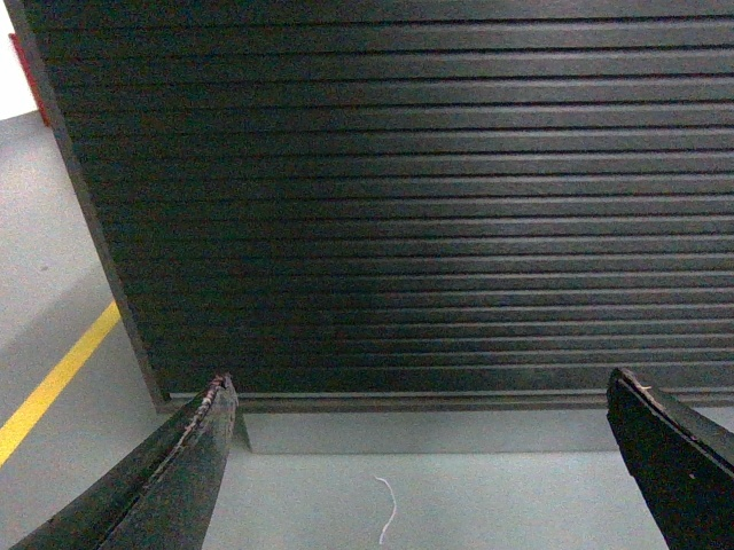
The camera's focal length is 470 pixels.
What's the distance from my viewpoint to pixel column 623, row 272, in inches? 20.7 inches from the camera.
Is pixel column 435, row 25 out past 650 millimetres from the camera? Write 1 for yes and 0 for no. 0
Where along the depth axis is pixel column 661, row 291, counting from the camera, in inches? It's about 21.2 inches away.
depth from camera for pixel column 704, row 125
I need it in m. About 0.444 metres from the camera.
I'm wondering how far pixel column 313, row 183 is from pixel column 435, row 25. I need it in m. It's about 0.184 metres.
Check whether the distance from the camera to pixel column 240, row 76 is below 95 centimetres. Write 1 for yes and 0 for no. 1
